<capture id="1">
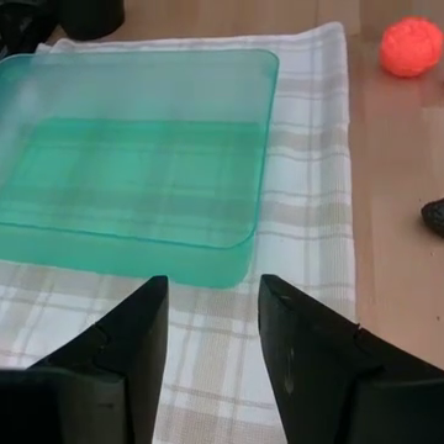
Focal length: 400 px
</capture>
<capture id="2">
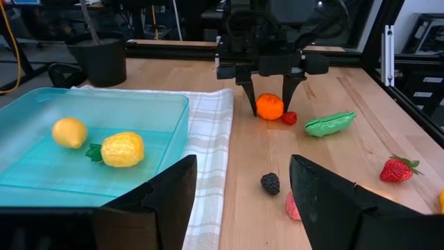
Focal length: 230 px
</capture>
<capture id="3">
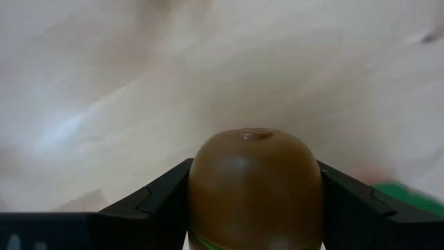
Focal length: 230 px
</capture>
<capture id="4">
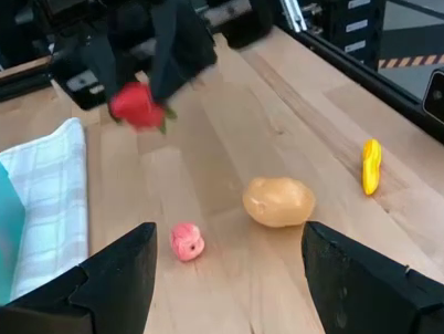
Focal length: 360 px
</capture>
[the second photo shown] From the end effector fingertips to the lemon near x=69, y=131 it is 31.0 centimeters.
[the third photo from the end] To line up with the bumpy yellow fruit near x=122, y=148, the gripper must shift left.
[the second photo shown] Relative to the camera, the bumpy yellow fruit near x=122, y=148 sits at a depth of 28.4 centimeters.
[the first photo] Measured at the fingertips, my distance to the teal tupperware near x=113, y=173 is 26.2 centimeters.
